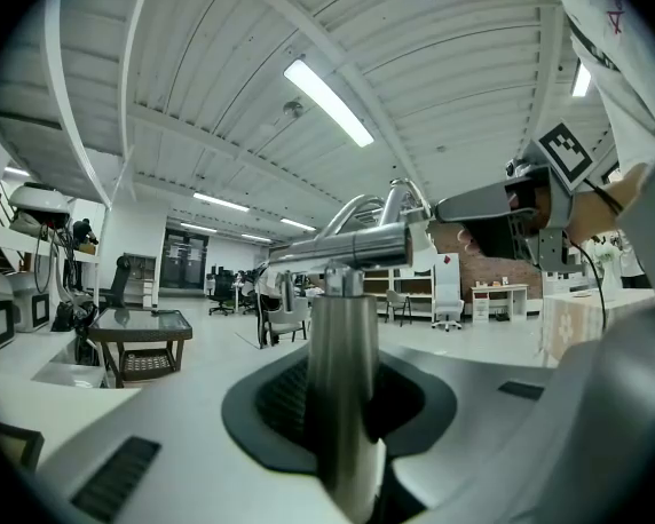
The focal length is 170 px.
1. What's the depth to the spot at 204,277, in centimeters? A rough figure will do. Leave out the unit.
456
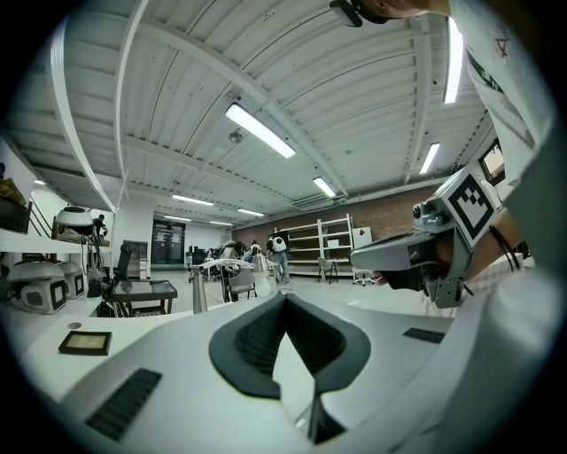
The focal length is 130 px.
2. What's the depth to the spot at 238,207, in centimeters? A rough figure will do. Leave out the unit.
513
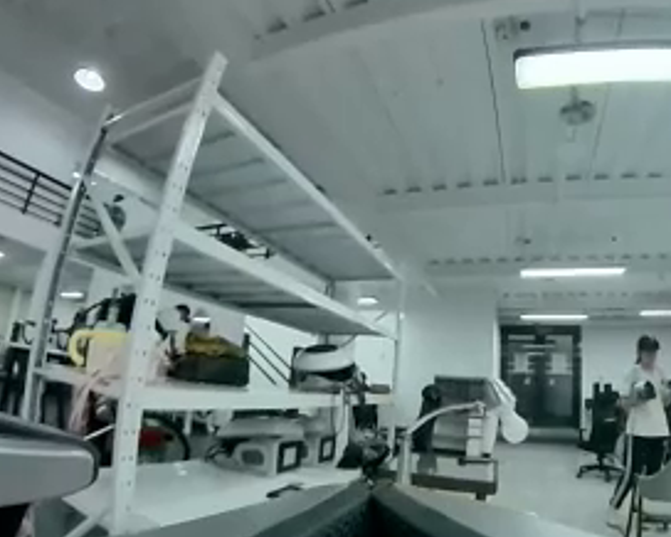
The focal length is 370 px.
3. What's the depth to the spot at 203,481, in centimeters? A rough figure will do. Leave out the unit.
128
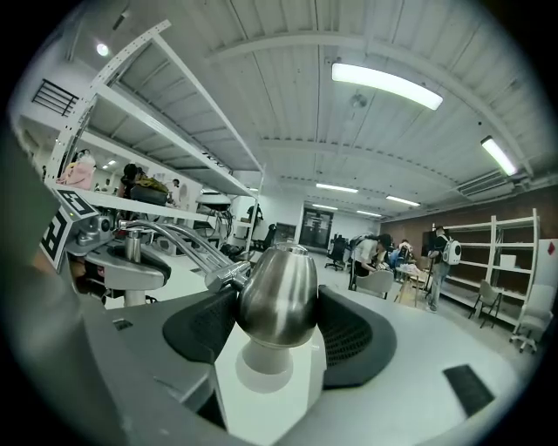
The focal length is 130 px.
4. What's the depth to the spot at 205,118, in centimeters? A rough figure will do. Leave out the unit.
88
